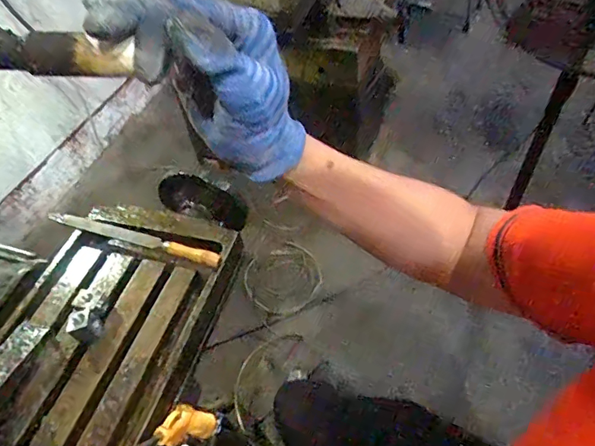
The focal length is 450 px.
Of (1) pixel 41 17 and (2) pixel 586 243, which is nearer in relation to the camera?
(2) pixel 586 243

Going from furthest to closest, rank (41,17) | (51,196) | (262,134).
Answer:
(51,196)
(41,17)
(262,134)

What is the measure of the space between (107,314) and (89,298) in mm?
30

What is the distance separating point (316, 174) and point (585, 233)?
7.64 inches

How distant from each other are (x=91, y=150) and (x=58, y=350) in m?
1.80

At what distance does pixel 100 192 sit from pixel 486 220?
6.796 feet

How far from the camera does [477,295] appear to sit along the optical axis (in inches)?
14.90

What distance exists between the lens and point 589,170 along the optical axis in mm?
394

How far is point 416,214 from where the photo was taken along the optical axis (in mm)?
354

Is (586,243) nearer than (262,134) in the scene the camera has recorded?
No

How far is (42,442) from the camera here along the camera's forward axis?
1.533ft

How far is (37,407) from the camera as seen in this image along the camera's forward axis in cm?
48.5

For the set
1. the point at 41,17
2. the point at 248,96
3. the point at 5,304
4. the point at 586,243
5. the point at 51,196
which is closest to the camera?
the point at 248,96

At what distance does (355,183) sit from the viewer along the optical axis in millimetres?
328

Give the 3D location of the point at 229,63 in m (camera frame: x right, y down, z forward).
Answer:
(-0.033, -0.078, 0.220)

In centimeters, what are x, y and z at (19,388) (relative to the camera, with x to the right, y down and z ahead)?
(-29.9, 17.8, 48.7)

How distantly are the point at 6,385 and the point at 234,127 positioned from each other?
0.42 meters

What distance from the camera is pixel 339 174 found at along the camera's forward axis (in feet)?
1.05

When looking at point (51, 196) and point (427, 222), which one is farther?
point (51, 196)

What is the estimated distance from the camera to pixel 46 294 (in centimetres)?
59.4

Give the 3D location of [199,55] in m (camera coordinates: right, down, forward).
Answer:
(-0.046, -0.079, 0.213)

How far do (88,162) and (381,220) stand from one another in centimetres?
206.8

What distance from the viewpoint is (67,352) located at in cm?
52.0
